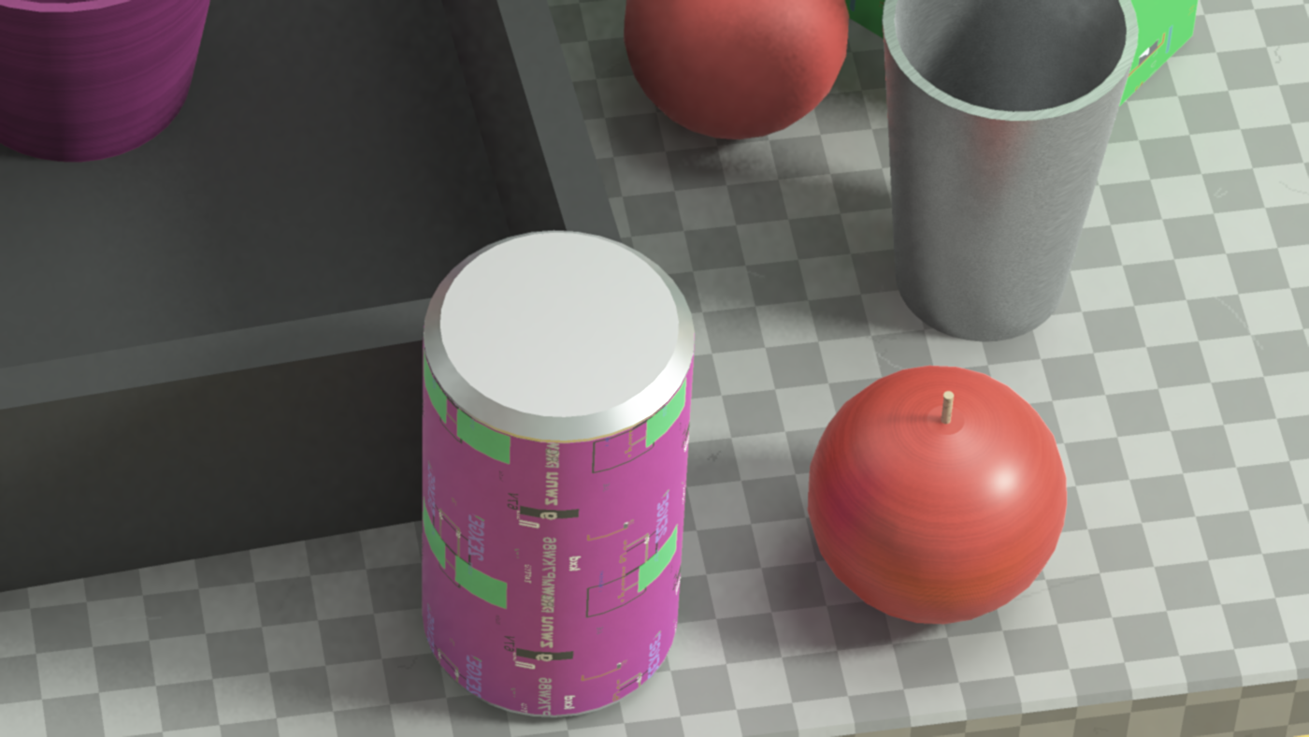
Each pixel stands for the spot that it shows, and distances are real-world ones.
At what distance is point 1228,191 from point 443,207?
0.217 meters

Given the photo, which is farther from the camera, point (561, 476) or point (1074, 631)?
point (1074, 631)

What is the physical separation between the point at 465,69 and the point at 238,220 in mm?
81

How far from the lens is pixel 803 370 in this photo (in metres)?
1.541

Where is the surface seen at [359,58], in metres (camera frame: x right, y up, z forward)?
(-0.083, 0.087, 1.603)

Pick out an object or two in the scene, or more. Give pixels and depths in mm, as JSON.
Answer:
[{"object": "cup", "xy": [997, 170], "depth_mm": 1483}]

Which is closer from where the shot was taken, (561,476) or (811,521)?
(561,476)

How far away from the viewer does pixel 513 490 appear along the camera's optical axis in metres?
1.390

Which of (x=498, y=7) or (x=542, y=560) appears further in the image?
(x=498, y=7)

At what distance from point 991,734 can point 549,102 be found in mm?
201

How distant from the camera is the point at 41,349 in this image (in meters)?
1.533

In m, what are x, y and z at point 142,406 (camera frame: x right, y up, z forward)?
(-0.129, -0.010, 1.440)

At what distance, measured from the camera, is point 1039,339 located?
1.550 m

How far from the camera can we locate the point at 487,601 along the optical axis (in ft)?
4.691

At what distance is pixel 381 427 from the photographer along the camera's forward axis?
1470 millimetres

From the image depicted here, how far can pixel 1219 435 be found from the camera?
153.2cm

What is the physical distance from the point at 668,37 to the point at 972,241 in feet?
0.353

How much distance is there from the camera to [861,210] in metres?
1.577
